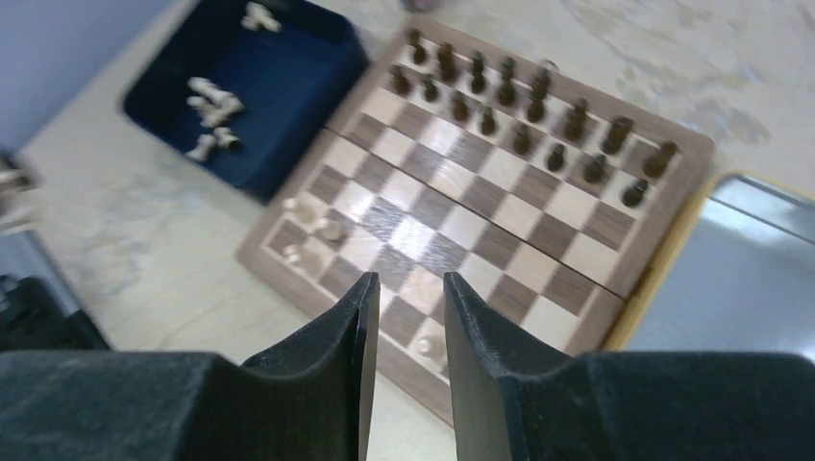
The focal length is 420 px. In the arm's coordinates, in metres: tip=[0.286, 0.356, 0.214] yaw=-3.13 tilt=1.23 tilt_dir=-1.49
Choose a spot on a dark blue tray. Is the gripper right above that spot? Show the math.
Dark blue tray: at (289, 71)
Spot straight below the gripper: (465, 334)
Offset right in the picture: about -0.171 m
Offset up in the picture: about 0.272 m
Picture right, in the arm's axes = (cos(yaw), sin(yaw)) = (cos(-3.13), sin(-3.13)) = (-1.000, -0.012)
Picture up, in the arm's axes = (-sin(yaw), cos(yaw)) = (0.012, -1.000)
Move = offset right * picture right + offset up * picture up = -0.171 * (-1.000, -0.012) + 0.272 * (0.012, -1.000) = (0.174, -0.270) m
New position = tip + move = (0.286, 0.356) + (0.174, -0.270) = (0.460, 0.086) m
Length of the move = sqrt(0.174^2 + (-0.270)^2) = 0.321 m
Lined up (within 0.02 m)? 0.321 >= 0.02, so no
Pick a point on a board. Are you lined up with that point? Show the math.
Board: at (445, 204)
Spot straight below the gripper: (465, 334)
Offset right in the picture: about -0.009 m
Offset up in the picture: about 0.101 m
Picture right, in the arm's axes = (cos(yaw), sin(yaw)) = (cos(-3.13), sin(-3.13)) = (-1.000, -0.012)
Picture up, in the arm's axes = (-sin(yaw), cos(yaw)) = (0.012, -1.000)
Move = offset right * picture right + offset up * picture up = -0.009 * (-1.000, -0.012) + 0.101 * (0.012, -1.000) = (0.010, -0.101) m
New position = tip + move = (0.286, 0.356) + (0.010, -0.101) = (0.296, 0.255) m
Length of the move = sqrt(0.010^2 + (-0.101)^2) = 0.101 m
Lined up (within 0.02 m)? 0.101 >= 0.02, so no
